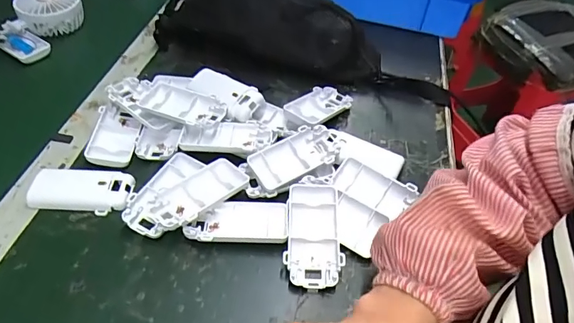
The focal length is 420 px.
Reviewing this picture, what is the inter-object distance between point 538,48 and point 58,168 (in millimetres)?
1149

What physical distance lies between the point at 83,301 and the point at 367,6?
556 millimetres

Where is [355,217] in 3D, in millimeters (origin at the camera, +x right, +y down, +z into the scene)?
(67, 55, 415)

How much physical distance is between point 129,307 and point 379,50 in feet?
1.50

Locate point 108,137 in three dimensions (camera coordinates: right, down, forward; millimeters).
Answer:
(-194, -26, 459)

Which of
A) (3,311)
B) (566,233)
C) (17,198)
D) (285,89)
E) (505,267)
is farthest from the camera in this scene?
(285,89)

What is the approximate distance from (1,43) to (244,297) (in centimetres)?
51.5

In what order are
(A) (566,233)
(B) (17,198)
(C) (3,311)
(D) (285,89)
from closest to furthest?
(A) (566,233) → (C) (3,311) → (B) (17,198) → (D) (285,89)

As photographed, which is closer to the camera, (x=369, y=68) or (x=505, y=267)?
(x=505, y=267)

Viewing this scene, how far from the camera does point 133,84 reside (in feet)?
1.66

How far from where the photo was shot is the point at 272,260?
0.38 metres

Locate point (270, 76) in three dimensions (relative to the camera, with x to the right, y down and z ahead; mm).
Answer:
(-22, -114, 565)

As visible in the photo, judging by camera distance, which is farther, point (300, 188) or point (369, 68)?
point (369, 68)

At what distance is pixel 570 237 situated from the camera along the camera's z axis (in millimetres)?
230

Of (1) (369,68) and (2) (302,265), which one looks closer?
(2) (302,265)

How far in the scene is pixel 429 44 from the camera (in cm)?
64.4

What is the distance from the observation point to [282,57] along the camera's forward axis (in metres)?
0.56

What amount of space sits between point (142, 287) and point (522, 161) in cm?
31.8

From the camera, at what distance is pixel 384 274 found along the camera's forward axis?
31.1cm

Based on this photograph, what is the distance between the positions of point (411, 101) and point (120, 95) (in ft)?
1.19

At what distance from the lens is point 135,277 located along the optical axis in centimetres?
36.0

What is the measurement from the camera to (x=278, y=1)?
53.7 centimetres

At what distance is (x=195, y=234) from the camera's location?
0.37 metres
